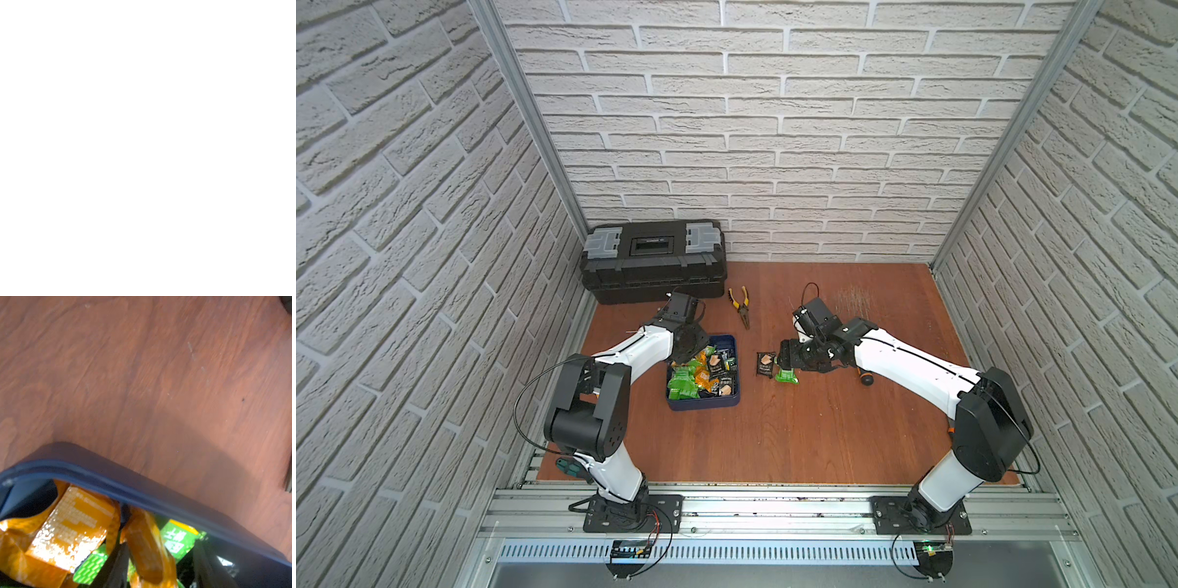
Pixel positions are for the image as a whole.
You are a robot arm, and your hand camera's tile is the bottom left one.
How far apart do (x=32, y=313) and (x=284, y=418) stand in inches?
8.50

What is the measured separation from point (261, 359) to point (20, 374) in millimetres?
182

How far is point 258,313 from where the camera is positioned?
14.6 centimetres

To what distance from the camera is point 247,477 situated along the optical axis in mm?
165

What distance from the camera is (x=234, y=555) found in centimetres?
14.1

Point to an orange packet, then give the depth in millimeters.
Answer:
(148, 555), 87 millimeters

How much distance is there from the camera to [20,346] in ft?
0.345

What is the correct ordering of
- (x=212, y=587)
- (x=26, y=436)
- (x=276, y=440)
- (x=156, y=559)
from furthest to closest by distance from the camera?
(x=276, y=440), (x=26, y=436), (x=156, y=559), (x=212, y=587)

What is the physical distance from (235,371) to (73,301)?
125 mm

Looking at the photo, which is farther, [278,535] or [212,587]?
[278,535]

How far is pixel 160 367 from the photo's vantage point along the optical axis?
12.8 cm

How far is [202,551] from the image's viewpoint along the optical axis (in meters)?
0.079

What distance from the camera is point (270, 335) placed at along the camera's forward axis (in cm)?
15.2

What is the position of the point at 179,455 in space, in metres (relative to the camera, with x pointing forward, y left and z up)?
(0.141, -0.027, -0.010)

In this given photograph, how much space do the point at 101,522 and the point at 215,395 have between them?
121 millimetres

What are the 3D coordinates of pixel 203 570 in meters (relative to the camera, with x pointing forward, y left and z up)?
(0.072, -0.024, -0.050)

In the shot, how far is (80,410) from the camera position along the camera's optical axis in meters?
0.117

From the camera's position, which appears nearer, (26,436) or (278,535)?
(26,436)
